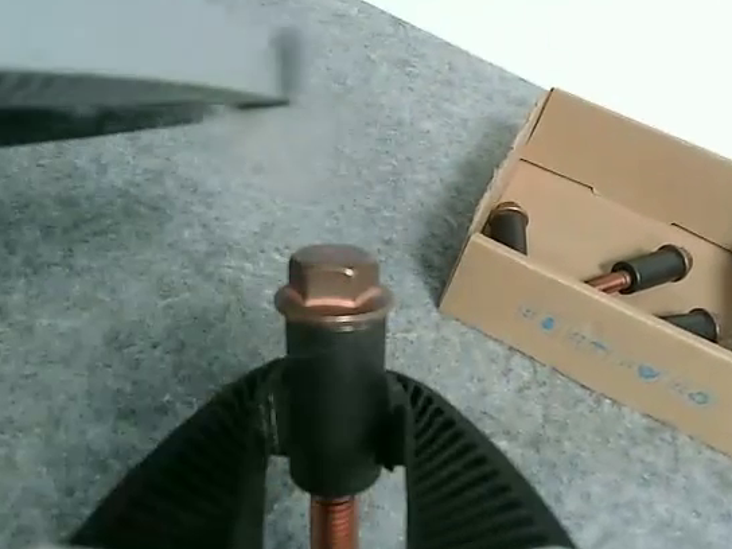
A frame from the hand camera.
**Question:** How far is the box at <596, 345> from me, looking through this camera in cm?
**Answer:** 25.6

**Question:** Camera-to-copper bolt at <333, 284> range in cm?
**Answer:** 11.1

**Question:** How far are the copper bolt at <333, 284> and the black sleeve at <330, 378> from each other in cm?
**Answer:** 1.7

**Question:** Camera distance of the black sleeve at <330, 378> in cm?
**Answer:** 11.2

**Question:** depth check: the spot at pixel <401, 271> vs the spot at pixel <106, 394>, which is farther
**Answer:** spot at pixel <401, 271>

